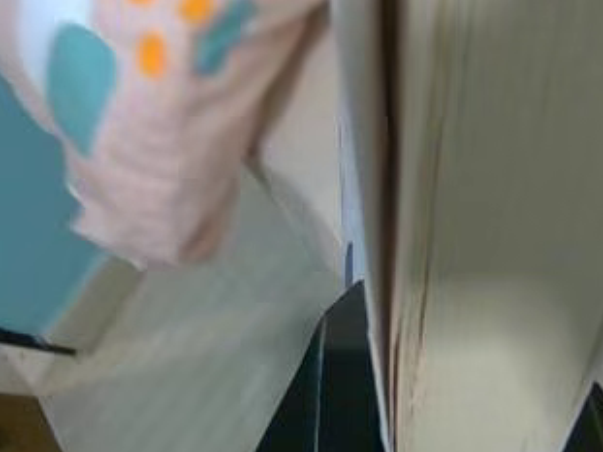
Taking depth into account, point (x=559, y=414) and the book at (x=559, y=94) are 2.6 cm apart.
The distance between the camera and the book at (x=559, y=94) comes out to 5.3 cm.
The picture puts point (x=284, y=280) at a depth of 91.5 cm.
